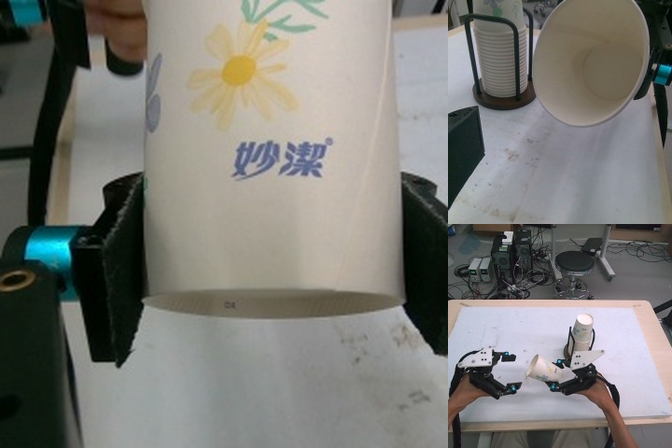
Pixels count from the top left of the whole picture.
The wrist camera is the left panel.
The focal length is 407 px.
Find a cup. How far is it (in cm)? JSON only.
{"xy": [271, 159], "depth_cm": 7.6}
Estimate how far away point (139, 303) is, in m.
0.091
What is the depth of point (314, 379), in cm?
19.2
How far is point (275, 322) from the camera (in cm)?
21.4
